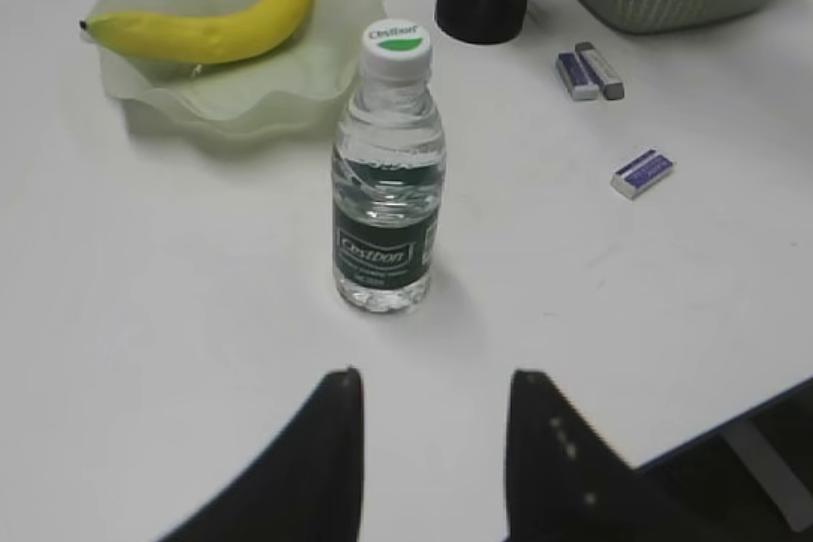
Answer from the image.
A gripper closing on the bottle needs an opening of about 5.6 centimetres.
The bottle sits 35.4 centimetres from the camera.
